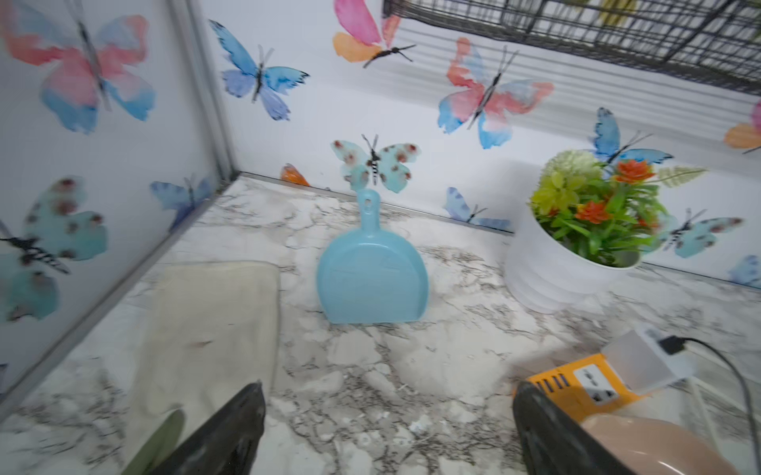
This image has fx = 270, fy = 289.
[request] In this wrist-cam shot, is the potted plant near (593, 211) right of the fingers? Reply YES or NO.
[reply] YES
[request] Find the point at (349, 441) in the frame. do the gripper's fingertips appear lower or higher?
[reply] higher
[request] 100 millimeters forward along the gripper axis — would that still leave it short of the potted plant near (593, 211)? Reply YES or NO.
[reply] YES
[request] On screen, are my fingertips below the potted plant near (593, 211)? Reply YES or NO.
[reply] YES
